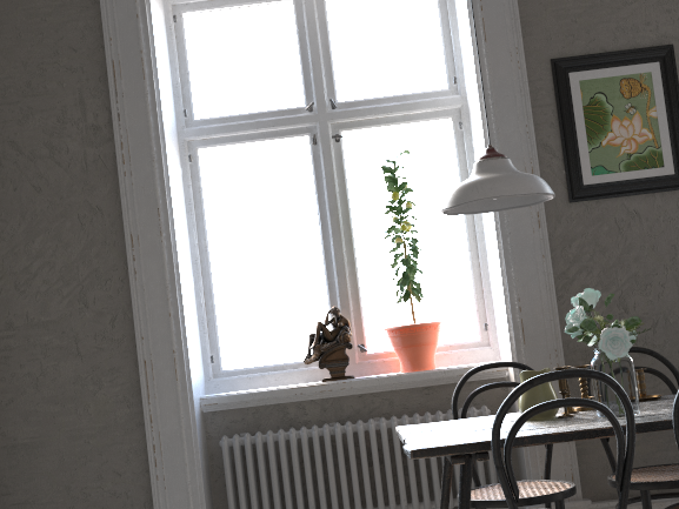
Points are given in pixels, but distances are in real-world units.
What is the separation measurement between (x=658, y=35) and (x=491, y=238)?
3.62 ft

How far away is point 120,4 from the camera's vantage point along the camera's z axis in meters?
4.49

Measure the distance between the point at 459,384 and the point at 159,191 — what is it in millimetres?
1496

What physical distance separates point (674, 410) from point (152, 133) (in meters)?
2.52

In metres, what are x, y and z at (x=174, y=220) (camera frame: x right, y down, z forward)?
(-0.70, -0.14, 4.44)

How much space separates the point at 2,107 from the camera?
4.49 metres

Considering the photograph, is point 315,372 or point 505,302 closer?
point 505,302

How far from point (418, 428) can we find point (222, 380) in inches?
51.7

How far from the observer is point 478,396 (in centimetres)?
455

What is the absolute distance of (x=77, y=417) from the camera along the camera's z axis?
436 centimetres

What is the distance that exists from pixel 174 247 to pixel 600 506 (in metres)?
2.07

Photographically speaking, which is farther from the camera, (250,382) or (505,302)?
(250,382)

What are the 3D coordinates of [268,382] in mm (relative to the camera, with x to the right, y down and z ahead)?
(-322, 585, 4726)

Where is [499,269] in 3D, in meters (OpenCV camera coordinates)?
(0.68, 0.07, 4.41)

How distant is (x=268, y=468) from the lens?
14.9 feet

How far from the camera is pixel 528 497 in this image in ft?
11.9

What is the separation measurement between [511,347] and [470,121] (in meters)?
1.10

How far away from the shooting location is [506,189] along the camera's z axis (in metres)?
3.30

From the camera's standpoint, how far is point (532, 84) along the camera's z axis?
4454 mm

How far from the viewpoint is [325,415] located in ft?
15.0
